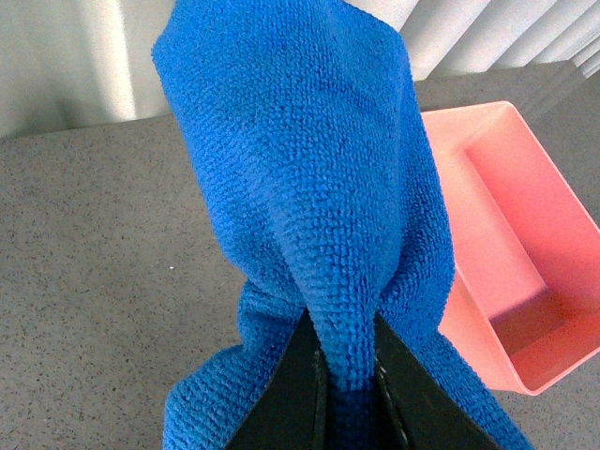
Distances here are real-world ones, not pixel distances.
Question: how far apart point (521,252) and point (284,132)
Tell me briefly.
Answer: Around 55.0 centimetres.

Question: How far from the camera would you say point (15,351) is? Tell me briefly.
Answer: 32.1 centimetres.

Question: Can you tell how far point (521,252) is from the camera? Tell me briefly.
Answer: It's 53.8 centimetres away.

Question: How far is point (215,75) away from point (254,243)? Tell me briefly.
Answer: Straight line: 5.7 centimetres.

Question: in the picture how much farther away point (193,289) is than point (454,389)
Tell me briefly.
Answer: Something like 29.2 centimetres.

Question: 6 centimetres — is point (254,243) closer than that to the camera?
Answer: no

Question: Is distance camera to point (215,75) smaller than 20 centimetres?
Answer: yes

